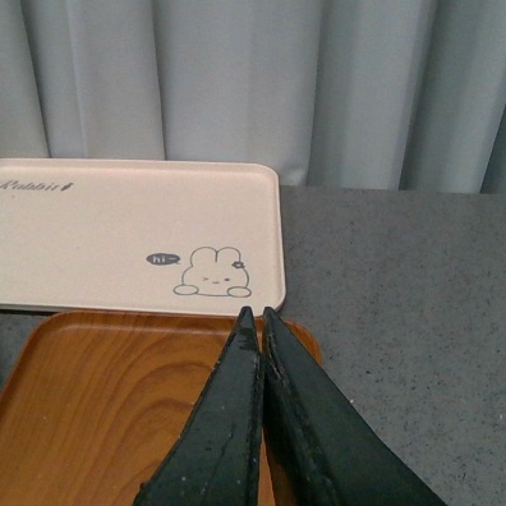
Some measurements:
[request] Where do I need to move, side to side and up and down, to be pointing at the wooden tray near <100, 403>? Report lengths in centimeters. Reply in plain English.
[reply] The in-plane displacement between the gripper axis and the wooden tray near <100, 403> amounts to 8.0 cm to the left and 22.6 cm down.
[request] In gripper-forward terms, how far away is the wooden tray near <100, 403> from the tips? Report lengths in centimeters. Reply in plain English.
[reply] In the pointing direction, the distance still to close between the jaws and the wooden tray near <100, 403> is 16.0 cm.
